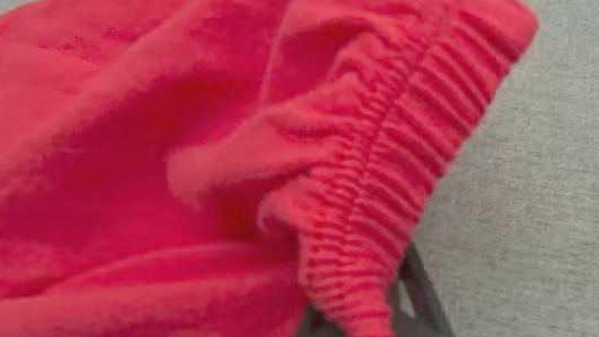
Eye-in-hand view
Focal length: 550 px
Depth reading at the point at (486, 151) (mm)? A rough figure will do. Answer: 179
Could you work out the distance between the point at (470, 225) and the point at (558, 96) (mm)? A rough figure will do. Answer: 72
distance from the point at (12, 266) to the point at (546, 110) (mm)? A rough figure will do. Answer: 172
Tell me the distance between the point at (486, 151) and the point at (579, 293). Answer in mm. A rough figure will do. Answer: 58
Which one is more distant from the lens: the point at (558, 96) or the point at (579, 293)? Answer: point at (558, 96)
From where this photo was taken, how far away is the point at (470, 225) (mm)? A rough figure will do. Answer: 159
